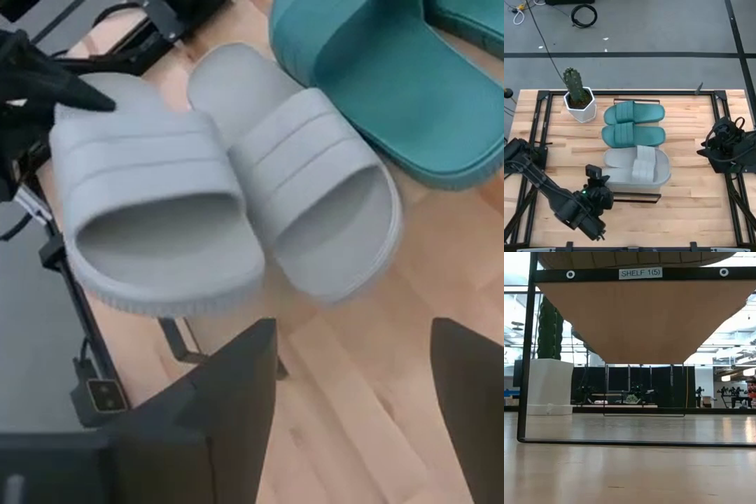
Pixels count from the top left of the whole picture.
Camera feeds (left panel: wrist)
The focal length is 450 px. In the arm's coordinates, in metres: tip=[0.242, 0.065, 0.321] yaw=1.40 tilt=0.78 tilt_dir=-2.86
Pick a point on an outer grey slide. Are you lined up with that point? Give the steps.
Outer grey slide: at (154, 210)
Going straight down, the gripper lands at: (479, 386)
Offset right in the picture ~ -0.155 m
Offset up in the picture ~ 0.094 m
Picture right, in the arm's axes = (cos(yaw), sin(yaw)) = (cos(1.40), sin(1.40)) = (0.170, 0.985)
Picture up, in the arm's axes = (-sin(yaw), cos(yaw)) = (-0.985, 0.170)
Move = offset right * picture right + offset up * picture up = -0.155 * (0.170, 0.985) + 0.094 * (-0.985, 0.170) = (-0.119, -0.137) m
New position = tip + move = (0.242, 0.065) + (-0.119, -0.137) = (0.123, -0.072) m
Length of the move = sqrt((-0.119)**2 + (-0.137)**2) = 0.181 m
Lined up (within 0.02 m)? 0.181 >= 0.02, so no
